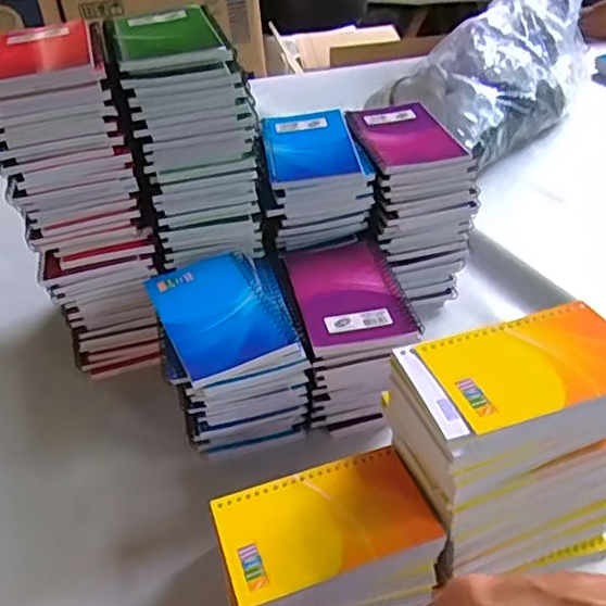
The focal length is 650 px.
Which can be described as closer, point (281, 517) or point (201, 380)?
point (281, 517)

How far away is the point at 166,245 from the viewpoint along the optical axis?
0.57m

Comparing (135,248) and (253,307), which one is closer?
(253,307)

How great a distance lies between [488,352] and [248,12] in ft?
3.28

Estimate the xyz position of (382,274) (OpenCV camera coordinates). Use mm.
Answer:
(68, -25, 553)

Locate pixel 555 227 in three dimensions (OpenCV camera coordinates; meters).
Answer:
(0.451, -0.135, 1.160)

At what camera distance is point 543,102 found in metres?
0.95

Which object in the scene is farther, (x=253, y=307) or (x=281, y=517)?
(x=253, y=307)

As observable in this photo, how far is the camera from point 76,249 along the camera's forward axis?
0.56 m

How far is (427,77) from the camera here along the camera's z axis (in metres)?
0.92

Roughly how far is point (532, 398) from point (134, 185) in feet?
1.12

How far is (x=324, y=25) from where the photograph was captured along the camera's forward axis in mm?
2385

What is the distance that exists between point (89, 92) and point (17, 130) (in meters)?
0.06

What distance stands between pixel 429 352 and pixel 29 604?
32.2cm

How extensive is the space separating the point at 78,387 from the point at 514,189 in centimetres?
85.5

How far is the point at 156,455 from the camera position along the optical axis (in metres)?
0.54

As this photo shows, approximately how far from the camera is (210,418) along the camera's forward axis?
0.51 m

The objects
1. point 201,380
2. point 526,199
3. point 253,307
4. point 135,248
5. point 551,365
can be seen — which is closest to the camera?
point 551,365

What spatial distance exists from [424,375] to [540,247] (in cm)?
86.7

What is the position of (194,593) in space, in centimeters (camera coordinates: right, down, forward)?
(-7.5, 20.1, 44.9)

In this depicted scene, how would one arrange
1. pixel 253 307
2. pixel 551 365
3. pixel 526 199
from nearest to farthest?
pixel 551 365 → pixel 253 307 → pixel 526 199

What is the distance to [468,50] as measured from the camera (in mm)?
942

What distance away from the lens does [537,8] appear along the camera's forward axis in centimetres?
97.2
